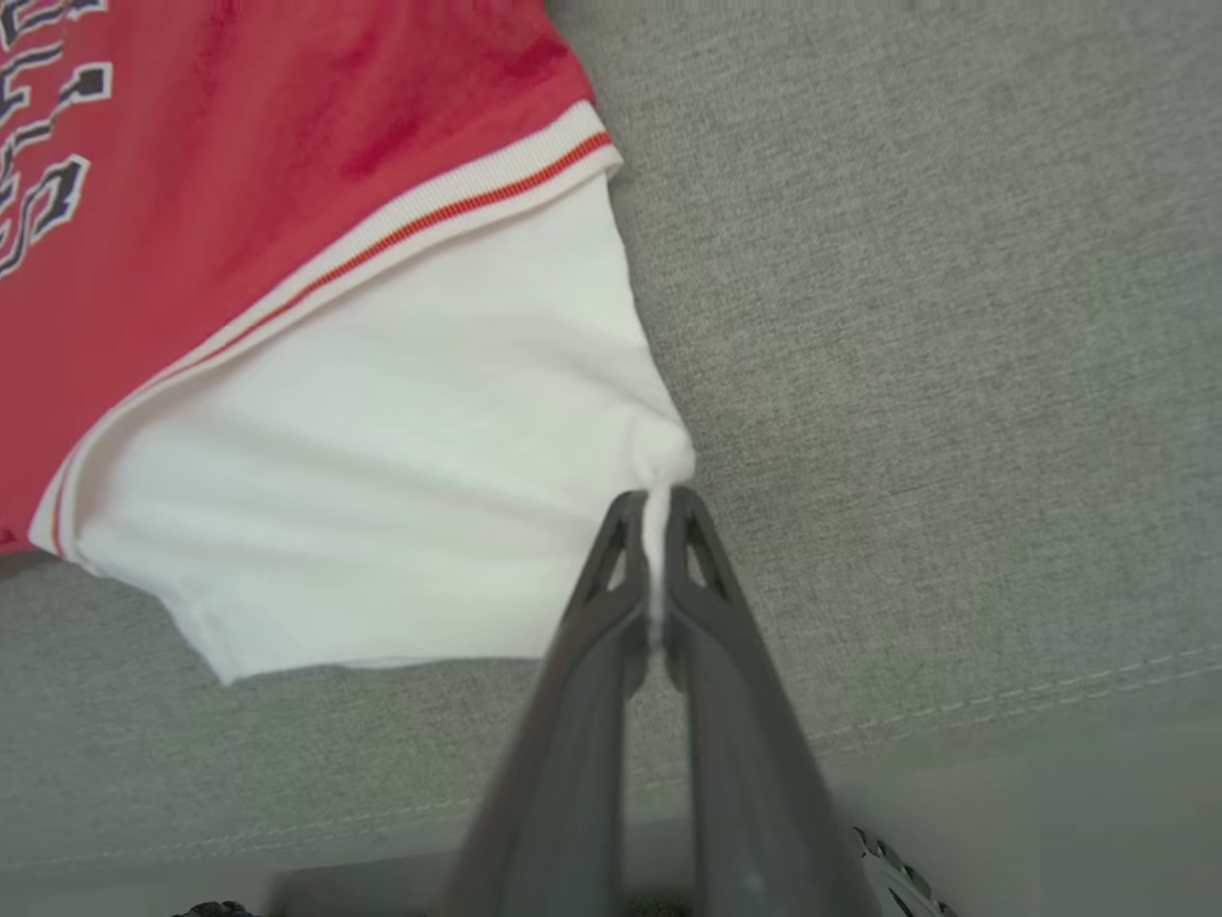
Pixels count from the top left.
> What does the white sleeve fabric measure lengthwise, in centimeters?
12.6 cm.
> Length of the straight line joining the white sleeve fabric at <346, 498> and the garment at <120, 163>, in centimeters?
11.2 cm.
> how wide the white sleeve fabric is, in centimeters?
8.9 cm.
